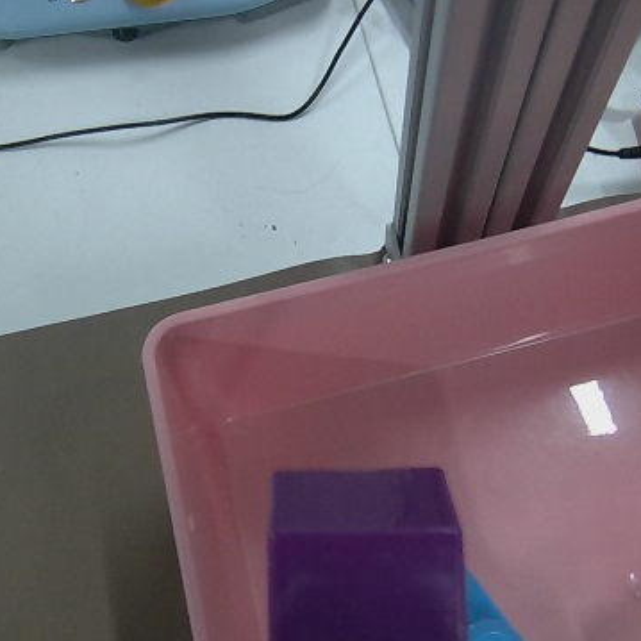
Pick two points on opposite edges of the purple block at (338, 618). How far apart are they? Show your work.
Actual span: about 2.6 cm
Edges: (270, 618), (465, 618)
Apparent span = 465 - 270 = 195 px
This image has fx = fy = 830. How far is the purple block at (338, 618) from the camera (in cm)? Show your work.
Distance from the camera = focal length * actual span / apparent span = 830 * 2.6 / 195 = 11.1 cm
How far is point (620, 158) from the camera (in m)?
0.508
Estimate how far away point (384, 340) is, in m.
0.336
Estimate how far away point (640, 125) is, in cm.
53.7
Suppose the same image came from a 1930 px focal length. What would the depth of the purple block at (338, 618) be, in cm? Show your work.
Distance from the camera = focal length * actual span / apparent span = 1930 * 2.6 / 195 = 25.7 cm
